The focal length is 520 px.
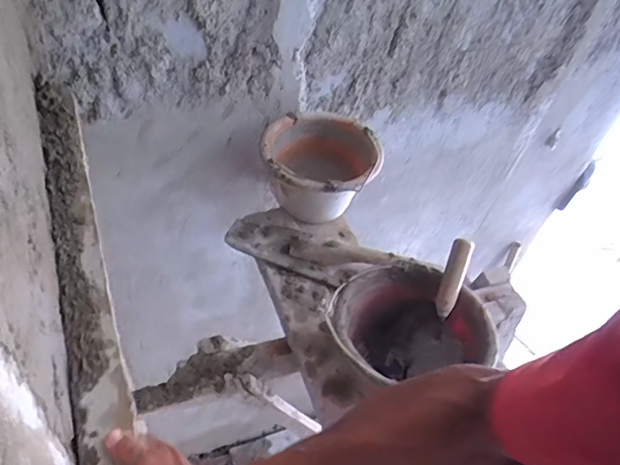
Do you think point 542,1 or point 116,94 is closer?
point 116,94

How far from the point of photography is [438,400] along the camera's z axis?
408 millimetres

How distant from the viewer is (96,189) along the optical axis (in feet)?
3.652

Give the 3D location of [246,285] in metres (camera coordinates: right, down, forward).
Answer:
(-0.204, 0.169, 1.650)

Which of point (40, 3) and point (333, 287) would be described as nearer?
point (40, 3)

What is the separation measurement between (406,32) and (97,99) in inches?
27.94

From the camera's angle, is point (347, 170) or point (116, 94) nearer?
point (116, 94)

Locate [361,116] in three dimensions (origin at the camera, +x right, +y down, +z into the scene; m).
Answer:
(0.132, -0.301, 1.347)

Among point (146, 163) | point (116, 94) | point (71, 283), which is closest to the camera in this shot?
point (71, 283)

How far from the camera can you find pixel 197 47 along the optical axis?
1.011 m

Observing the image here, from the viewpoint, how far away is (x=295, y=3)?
1017 mm

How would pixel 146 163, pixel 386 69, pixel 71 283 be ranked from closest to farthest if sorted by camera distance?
1. pixel 71 283
2. pixel 146 163
3. pixel 386 69

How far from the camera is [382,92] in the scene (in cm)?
131.7

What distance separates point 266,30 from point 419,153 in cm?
69.5

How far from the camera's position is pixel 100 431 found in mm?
475

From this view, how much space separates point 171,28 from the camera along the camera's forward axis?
3.158ft

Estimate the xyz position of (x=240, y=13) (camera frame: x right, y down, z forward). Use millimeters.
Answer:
(-136, -425, 994)

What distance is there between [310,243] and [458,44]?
69.5 cm

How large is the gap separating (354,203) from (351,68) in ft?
1.756

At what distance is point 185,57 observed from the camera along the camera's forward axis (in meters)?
1.017

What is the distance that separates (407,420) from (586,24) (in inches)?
60.83

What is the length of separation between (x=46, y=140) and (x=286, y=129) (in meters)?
0.589

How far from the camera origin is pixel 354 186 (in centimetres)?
105.8
